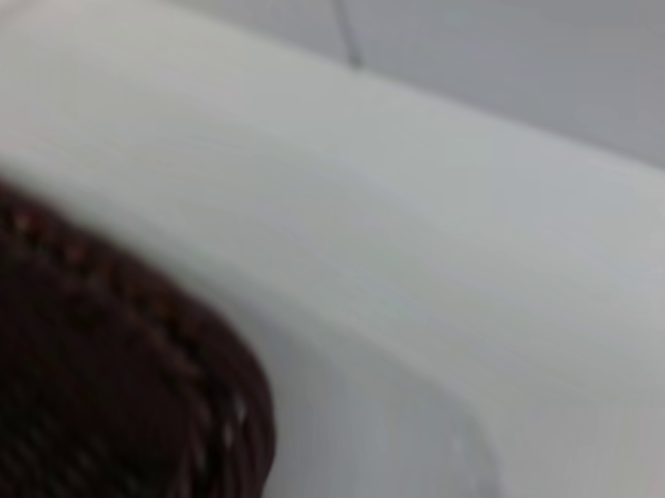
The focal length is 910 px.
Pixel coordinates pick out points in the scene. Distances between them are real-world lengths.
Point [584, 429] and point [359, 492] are 7.5 centimetres apart.
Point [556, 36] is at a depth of 31.6 centimetres.
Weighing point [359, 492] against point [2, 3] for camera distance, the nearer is point [359, 492].
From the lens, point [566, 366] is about 30.1 centimetres away.
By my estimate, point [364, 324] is 33.3 centimetres from the camera.
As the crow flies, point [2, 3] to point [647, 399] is 41.3 centimetres.
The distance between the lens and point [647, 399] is 28.6 centimetres.
